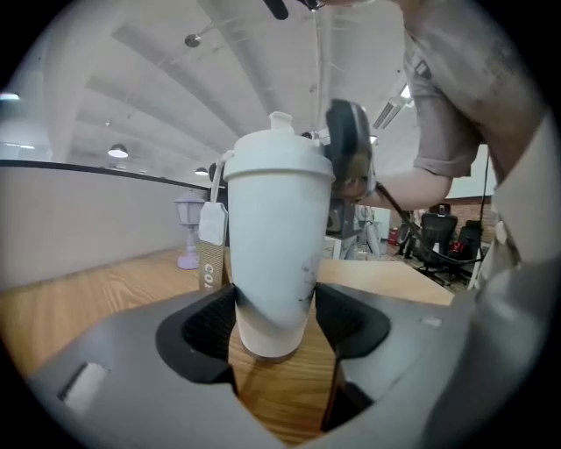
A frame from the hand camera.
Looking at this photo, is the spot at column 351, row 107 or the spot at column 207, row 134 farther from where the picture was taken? spot at column 207, row 134
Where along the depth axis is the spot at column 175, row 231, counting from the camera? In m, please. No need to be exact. 0.4
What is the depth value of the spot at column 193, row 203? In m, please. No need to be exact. 0.3
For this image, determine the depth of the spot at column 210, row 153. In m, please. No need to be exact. 5.6
